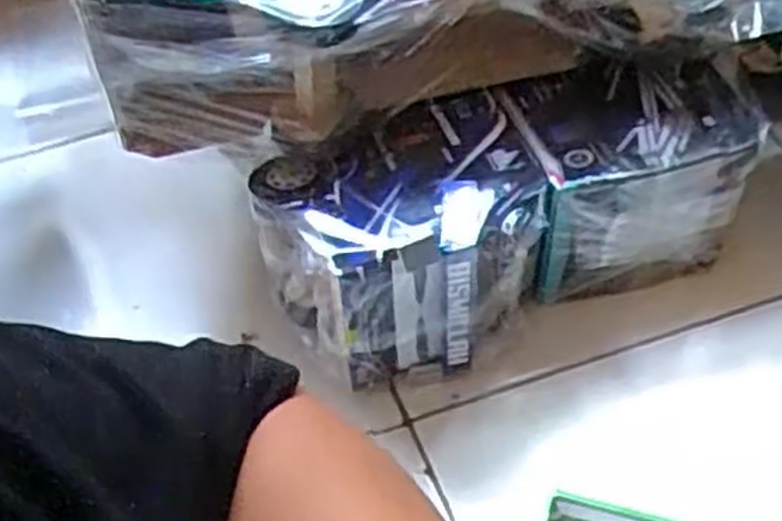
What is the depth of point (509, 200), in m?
0.62
